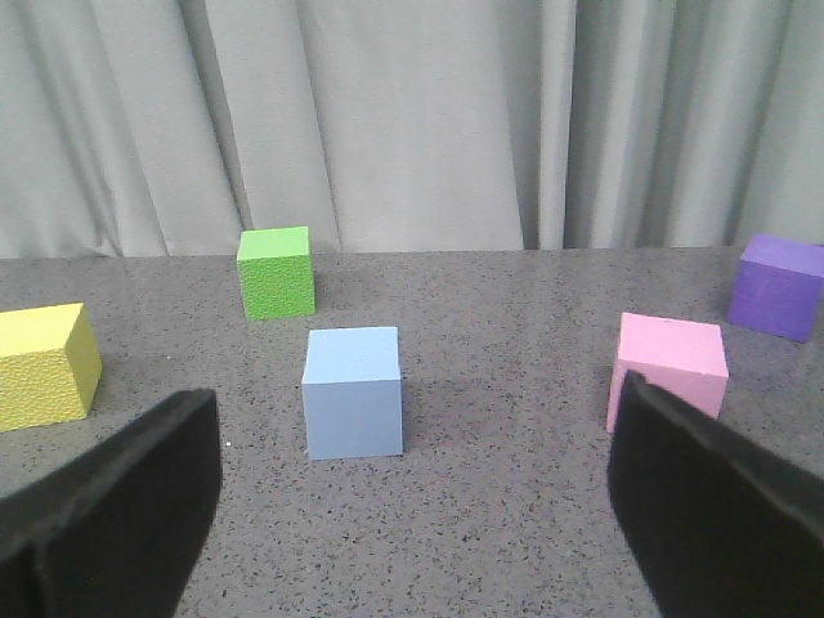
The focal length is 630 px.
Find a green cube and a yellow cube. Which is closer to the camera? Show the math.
Green cube: at (273, 256), depth ~ 53.4 cm
Yellow cube: at (49, 357), depth ~ 42.0 cm
Depths: 42.0 < 53.4
Closer: yellow cube
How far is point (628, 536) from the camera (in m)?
0.100
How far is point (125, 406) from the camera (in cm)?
45.9
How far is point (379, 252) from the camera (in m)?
0.676
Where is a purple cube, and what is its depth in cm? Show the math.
Pixel: (779, 283)
Edges: (769, 333), (789, 241)
Size in pixels = sqrt((789 - 769)**2 + (333 - 241)**2) = 94 px
Actual size ~ 7.9 cm
Distance from the camera = focal length * actual size / size in pixels = 630 * 7.9 / 94 = 52.9 cm
